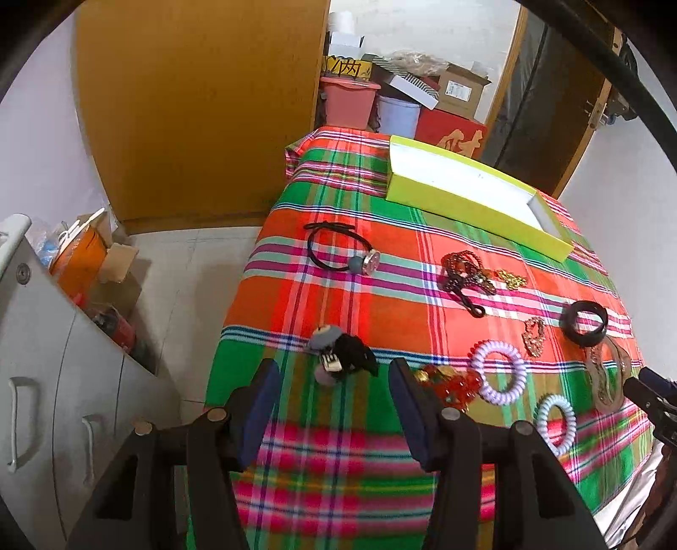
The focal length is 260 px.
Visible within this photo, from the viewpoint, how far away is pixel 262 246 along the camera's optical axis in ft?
0.667

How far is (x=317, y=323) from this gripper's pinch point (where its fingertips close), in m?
0.043

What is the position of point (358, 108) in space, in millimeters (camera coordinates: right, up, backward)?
(85, 693, -782)

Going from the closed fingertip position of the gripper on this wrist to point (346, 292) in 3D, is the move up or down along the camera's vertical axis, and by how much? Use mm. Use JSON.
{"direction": "up", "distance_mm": 37}

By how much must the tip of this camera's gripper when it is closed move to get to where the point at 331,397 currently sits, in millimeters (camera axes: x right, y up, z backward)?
(-2, -24, -10)

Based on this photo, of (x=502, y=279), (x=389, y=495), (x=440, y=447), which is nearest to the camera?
(x=440, y=447)

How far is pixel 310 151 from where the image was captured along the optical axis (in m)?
0.326

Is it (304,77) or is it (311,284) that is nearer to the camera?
(311,284)

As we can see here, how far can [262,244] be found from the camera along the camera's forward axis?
0.205 meters

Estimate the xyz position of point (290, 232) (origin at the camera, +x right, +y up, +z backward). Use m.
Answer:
(-0.039, 0.053, -0.214)

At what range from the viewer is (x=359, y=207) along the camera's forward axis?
0.813ft

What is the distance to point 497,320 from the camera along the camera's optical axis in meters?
0.190

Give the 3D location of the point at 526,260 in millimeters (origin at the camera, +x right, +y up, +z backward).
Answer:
(229, 42, -251)

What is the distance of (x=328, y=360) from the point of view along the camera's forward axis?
138 mm

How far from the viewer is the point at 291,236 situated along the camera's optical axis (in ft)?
0.692

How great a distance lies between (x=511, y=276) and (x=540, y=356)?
89 millimetres

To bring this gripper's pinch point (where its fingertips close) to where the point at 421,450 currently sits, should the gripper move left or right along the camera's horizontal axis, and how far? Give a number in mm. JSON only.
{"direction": "right", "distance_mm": 28}

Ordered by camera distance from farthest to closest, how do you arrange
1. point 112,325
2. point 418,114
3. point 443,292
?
1. point 418,114
2. point 112,325
3. point 443,292

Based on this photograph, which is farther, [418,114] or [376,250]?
[418,114]

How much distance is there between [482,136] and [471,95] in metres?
0.236

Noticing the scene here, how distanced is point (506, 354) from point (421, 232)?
0.138m

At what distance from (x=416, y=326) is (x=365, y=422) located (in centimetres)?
7.6

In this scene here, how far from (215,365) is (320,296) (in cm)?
8.4

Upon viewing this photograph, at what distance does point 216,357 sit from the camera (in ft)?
0.478

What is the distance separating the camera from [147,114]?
1.561ft

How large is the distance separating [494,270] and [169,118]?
86.2cm

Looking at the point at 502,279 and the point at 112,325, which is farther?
the point at 112,325
